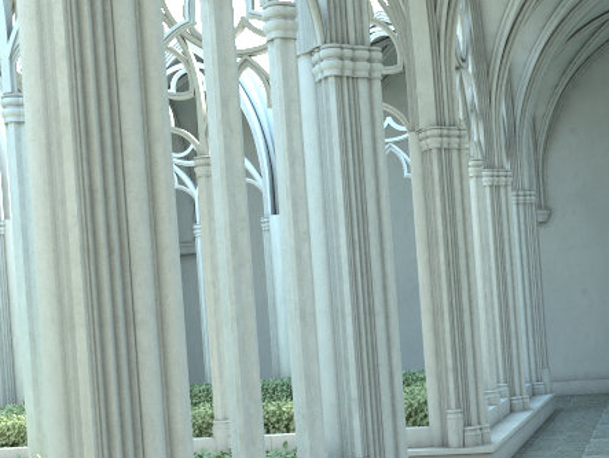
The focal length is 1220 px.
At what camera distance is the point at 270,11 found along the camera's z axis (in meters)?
8.34

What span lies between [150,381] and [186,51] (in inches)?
416

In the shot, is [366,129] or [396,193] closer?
[366,129]

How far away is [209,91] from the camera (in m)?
7.14

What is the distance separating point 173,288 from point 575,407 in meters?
18.4

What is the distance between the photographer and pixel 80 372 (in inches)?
201

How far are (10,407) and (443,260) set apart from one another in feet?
27.9

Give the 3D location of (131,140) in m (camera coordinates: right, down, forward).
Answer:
(-0.74, -0.38, 5.32)

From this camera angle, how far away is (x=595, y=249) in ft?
85.8

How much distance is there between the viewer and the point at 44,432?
10564mm

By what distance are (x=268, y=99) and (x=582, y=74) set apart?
13.2 meters

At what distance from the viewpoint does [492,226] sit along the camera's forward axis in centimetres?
1850

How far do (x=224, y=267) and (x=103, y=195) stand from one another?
1.88 m

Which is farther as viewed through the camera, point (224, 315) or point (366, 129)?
point (366, 129)

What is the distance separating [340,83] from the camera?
9726 millimetres

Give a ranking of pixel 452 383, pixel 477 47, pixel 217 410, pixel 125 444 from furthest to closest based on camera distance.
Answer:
pixel 477 47, pixel 217 410, pixel 452 383, pixel 125 444

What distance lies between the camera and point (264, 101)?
2464 cm

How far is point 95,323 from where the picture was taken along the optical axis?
5.14 metres

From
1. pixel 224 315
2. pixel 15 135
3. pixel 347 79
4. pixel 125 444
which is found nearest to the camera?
pixel 125 444

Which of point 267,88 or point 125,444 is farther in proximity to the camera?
point 267,88

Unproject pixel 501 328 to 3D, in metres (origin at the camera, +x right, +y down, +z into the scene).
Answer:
(2.99, 1.50, 18.39)

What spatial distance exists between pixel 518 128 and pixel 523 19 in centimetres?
348

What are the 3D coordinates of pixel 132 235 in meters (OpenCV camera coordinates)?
(-0.74, 0.03, 5.28)
